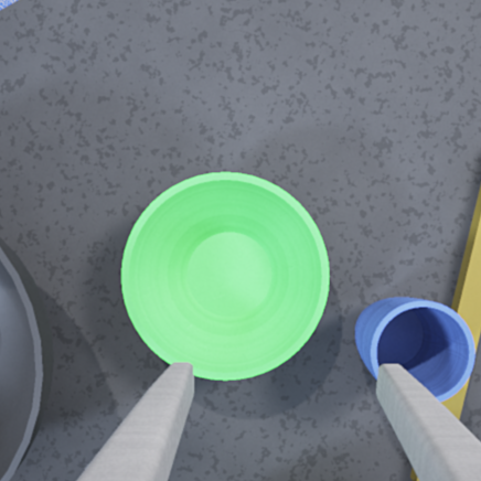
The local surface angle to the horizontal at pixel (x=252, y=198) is 48 degrees.
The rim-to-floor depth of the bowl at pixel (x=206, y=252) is 26 millimeters.
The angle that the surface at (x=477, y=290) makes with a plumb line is 90 degrees.
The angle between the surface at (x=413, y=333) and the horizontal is 0 degrees.
